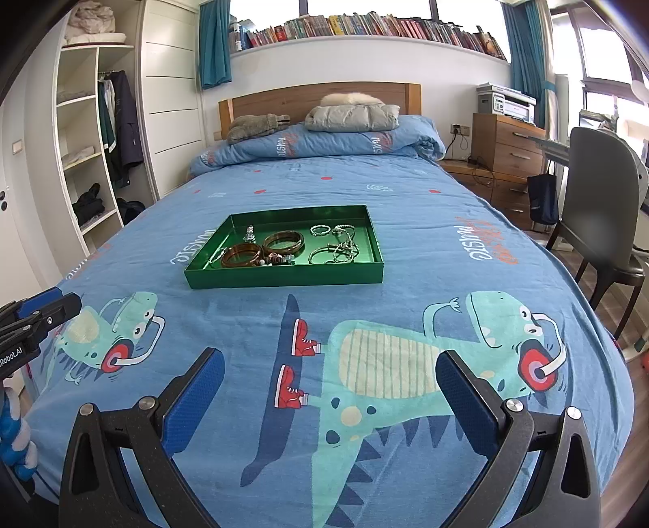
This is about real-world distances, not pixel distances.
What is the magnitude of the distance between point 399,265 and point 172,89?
2035 millimetres

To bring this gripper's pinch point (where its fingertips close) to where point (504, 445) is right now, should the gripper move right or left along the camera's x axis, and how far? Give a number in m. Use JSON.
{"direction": "right", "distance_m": 0.046}

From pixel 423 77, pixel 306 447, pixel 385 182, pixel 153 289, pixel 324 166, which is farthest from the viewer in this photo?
pixel 423 77

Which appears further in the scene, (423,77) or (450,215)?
(423,77)

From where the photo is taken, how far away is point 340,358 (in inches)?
9.95

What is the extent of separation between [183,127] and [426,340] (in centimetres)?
212.4

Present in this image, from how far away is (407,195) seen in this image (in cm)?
68.1

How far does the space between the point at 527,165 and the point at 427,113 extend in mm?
853

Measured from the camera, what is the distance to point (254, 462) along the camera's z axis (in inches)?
6.55

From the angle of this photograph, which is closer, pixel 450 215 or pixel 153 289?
pixel 153 289

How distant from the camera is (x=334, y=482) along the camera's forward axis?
154 mm

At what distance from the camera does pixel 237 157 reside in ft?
4.350

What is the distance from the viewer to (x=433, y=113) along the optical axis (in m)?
1.496

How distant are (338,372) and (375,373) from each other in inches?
1.43

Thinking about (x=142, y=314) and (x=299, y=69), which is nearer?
(x=142, y=314)

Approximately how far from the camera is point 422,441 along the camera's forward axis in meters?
0.173

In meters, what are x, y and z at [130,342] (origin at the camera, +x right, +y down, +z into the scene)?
(-0.298, 0.097, 0.274)

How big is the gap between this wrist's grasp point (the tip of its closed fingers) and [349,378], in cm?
12.4

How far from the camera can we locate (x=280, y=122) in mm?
1319

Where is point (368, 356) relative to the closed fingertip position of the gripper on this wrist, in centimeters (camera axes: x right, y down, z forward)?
(3.9, 4.7, 12.3)

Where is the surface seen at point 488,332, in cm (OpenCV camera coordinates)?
(19.1, 6.6, 25.3)

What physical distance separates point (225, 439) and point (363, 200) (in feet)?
2.004

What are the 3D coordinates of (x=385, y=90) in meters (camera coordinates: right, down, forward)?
(0.395, -1.344, 1.409)

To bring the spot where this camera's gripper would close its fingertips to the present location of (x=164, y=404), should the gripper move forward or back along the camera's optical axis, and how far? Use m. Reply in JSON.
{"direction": "back", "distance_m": 0.068}

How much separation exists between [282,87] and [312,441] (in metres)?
2.086

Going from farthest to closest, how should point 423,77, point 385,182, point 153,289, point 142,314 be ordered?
point 423,77, point 385,182, point 153,289, point 142,314

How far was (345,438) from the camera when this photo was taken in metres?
0.185
